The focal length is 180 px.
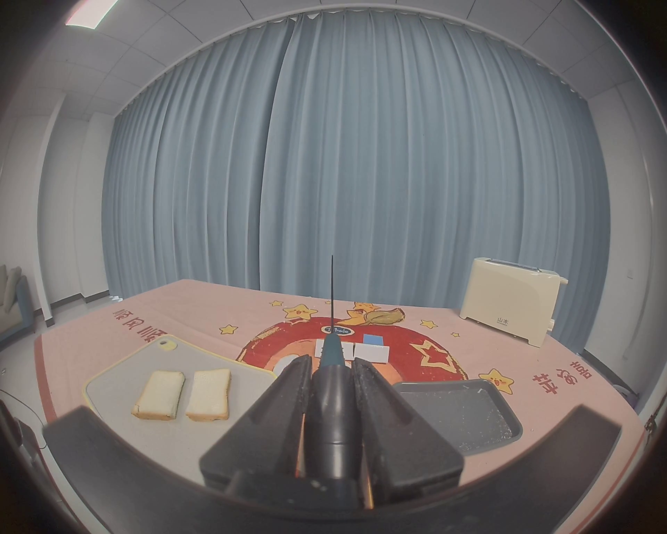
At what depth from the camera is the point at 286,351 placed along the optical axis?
280mm

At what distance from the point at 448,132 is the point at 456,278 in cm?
84.6

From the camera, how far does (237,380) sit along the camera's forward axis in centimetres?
20.0

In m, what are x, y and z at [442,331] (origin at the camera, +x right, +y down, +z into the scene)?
(0.242, 0.144, 0.352)

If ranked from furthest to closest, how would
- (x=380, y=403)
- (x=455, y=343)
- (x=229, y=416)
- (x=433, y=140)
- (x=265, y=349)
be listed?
1. (x=433, y=140)
2. (x=455, y=343)
3. (x=265, y=349)
4. (x=229, y=416)
5. (x=380, y=403)

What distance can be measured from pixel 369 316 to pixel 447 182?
862 millimetres

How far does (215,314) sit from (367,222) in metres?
0.81

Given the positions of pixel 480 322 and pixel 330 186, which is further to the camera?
pixel 330 186

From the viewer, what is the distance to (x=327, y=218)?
0.97m

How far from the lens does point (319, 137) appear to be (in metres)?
0.91

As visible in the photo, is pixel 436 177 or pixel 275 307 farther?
pixel 436 177

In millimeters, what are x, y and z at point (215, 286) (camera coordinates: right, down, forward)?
(-398, 68, 546)

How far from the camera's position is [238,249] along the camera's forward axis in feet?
3.50

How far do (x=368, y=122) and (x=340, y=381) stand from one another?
1.16 metres

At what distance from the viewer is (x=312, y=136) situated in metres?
0.89

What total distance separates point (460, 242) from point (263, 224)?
1130mm

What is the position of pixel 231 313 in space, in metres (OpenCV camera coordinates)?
(-0.239, 0.111, 0.385)

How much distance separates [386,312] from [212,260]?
122.9 centimetres

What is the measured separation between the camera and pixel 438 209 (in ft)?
2.82

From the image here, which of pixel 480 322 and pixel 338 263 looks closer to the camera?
pixel 480 322

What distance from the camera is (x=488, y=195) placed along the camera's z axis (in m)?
0.79

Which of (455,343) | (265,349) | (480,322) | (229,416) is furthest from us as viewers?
(480,322)

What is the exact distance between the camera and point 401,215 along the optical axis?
901 mm
